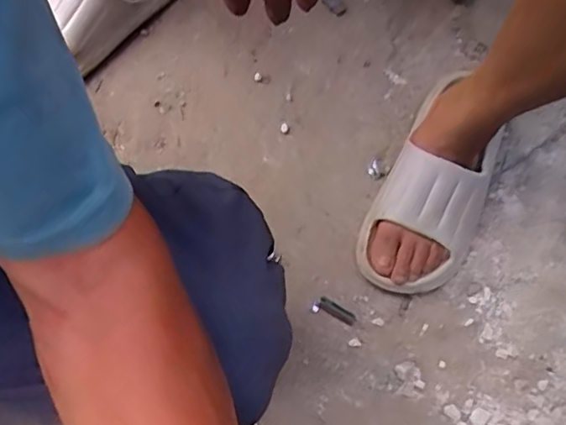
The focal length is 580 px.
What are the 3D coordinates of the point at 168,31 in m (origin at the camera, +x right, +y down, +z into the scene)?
(-0.159, -0.251, 0.801)

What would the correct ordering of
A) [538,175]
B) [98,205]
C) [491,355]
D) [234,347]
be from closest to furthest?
[98,205] → [234,347] → [491,355] → [538,175]

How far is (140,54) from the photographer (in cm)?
79.9

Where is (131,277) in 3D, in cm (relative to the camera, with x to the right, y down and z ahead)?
(-7.6, 3.3, 29.1)

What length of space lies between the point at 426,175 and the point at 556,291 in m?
0.204

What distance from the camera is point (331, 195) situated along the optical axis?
0.721 m

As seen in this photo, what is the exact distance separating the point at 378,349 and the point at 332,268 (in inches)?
4.21

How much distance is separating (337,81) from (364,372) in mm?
398

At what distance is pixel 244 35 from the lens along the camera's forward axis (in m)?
0.782

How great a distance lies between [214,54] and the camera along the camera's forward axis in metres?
0.791

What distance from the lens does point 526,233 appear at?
697mm

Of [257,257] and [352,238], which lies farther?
[352,238]

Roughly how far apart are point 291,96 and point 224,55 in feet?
0.373

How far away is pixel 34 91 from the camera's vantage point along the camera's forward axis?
251mm

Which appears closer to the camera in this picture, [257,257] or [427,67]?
[257,257]

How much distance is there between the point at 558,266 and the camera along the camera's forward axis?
0.686 metres

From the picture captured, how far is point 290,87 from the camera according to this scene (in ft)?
2.526

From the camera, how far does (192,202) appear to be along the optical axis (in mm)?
419

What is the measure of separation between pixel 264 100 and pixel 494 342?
0.418 meters

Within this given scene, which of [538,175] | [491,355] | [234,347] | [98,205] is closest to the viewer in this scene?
[98,205]

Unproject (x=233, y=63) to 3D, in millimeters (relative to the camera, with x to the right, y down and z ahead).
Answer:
(-67, -203, 786)

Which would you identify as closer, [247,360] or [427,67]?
[247,360]

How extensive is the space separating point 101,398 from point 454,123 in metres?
0.486
